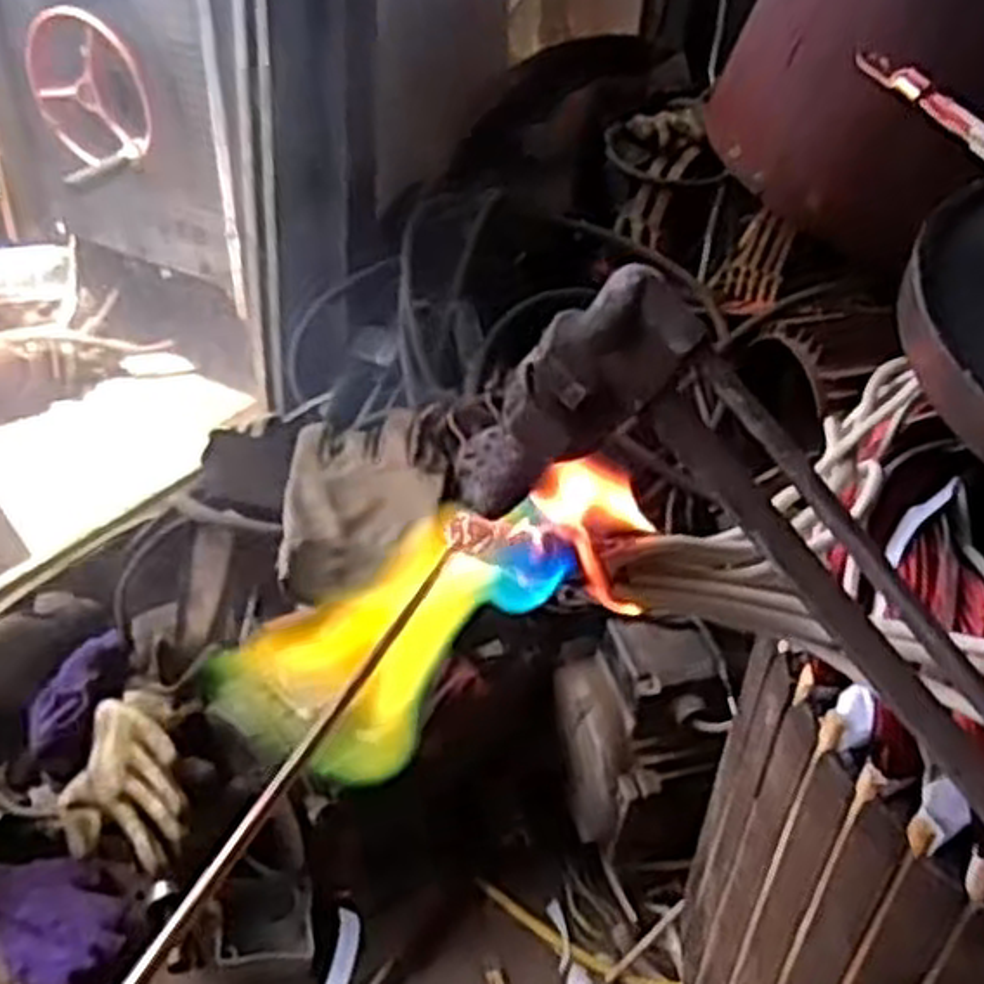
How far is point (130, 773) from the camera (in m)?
0.895
